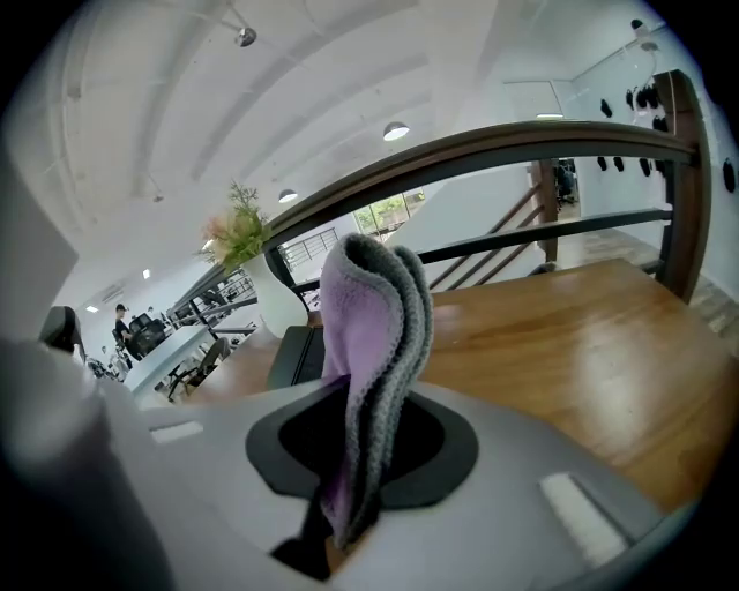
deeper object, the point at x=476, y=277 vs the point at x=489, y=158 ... the point at x=476, y=277
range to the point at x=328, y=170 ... 462.8 cm
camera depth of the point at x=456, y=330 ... 27.2 cm
